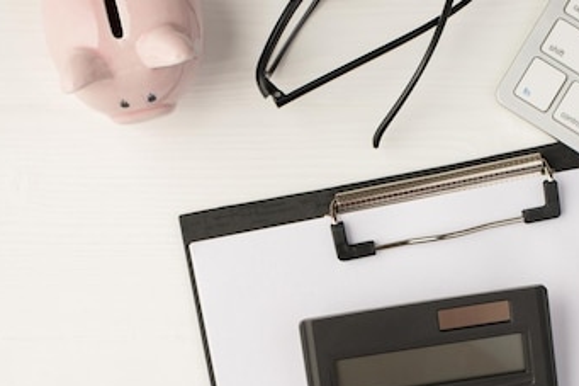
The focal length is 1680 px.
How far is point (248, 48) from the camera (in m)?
0.71
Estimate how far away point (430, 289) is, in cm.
71.2
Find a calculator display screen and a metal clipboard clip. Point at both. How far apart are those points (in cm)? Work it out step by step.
Calculator display screen: at (432, 364), depth ≈ 69.6 cm
Metal clipboard clip: at (435, 189), depth ≈ 71.2 cm
Offset in the image plane ≈ 7.4 cm
Depth offset = 71.2 − 69.6 = 1.6 cm
Total distance = √(offset in the image plane² + depth offset²) = √(7.4² + 1.6²) = 7.6 cm
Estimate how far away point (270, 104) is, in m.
0.71
